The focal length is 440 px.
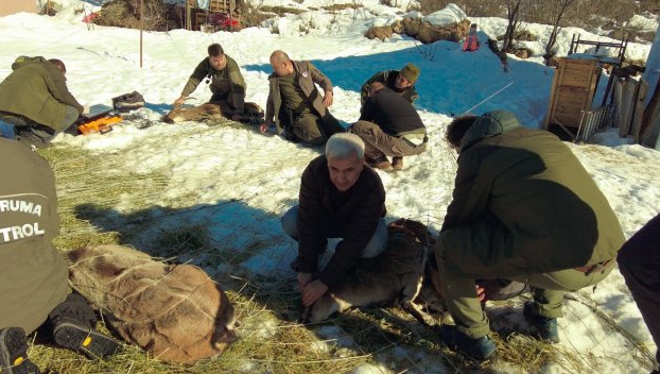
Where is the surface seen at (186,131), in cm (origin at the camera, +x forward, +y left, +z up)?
(643, 208, 81)

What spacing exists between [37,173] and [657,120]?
7.91m

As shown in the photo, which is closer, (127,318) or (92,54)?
(127,318)

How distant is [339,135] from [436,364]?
1.39m

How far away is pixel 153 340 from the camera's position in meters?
2.36

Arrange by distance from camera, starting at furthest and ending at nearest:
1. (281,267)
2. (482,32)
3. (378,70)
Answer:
1. (482,32)
2. (378,70)
3. (281,267)

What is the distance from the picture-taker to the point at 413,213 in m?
4.19

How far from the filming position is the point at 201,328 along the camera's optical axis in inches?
94.0

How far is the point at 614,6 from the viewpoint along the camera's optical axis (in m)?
22.8

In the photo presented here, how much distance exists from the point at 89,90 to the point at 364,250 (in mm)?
7761

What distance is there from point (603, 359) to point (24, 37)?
1720 cm

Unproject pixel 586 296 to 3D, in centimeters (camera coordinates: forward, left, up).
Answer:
(301, -176, -75)

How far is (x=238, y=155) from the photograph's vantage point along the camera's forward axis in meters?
5.65

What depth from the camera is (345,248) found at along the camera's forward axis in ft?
8.75

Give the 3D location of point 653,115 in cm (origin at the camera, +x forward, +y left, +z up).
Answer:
(678, -499, 111)

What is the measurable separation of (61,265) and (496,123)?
241 centimetres

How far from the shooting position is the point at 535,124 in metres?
9.05

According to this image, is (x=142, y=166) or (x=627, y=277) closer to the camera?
(x=627, y=277)

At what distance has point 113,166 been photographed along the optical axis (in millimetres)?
5175

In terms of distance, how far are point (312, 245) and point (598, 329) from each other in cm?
186

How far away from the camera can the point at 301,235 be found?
2.80 meters

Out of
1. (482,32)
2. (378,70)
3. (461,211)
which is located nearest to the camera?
(461,211)

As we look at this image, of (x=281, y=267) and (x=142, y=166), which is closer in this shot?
(x=281, y=267)
